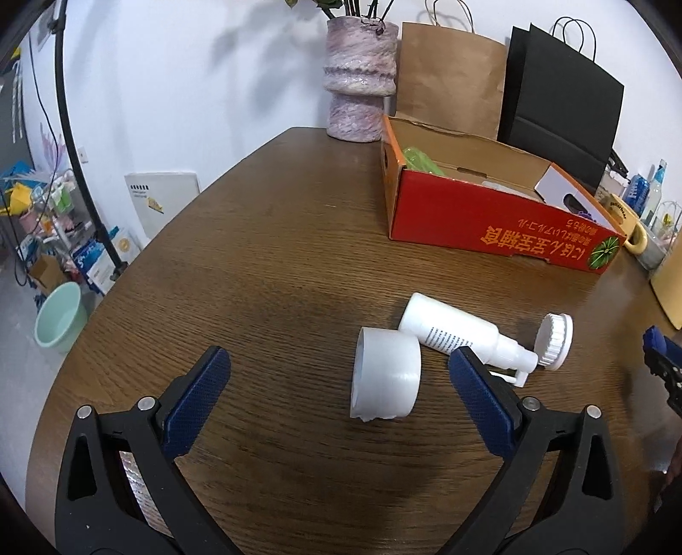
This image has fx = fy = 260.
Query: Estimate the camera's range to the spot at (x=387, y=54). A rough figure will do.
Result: 314 millimeters
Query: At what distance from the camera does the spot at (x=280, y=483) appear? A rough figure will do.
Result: 94 millimeters
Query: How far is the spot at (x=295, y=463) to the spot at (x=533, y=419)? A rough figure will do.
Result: 106 millimeters
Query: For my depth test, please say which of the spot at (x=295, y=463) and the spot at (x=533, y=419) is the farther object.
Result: the spot at (x=295, y=463)
